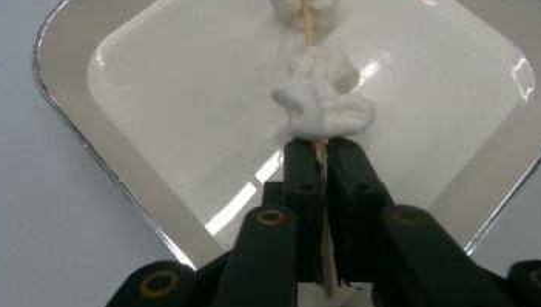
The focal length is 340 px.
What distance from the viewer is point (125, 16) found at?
132mm

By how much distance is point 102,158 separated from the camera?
0.101 m

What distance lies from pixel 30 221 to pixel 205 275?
0.086 metres

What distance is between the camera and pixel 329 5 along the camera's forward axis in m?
0.122

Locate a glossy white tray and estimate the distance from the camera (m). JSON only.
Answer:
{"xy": [150, 192], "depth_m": 0.107}

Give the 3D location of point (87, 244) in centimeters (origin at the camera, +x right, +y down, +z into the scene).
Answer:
(-6.0, 3.0, 11.2)

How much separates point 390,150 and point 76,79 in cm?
11.6

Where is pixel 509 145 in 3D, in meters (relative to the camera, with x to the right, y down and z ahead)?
(0.085, -0.003, 0.114)

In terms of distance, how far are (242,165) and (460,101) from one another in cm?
8.4

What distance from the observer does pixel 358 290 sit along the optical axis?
10.0 centimetres

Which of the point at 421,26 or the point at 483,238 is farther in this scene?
the point at 421,26

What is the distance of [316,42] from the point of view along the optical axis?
0.130 meters

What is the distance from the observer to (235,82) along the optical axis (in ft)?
0.413

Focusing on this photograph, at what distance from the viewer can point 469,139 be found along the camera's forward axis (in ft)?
0.386

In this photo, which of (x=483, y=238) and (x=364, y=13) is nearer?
(x=483, y=238)

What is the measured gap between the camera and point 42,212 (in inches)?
4.55

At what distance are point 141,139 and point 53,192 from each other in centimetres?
3.4
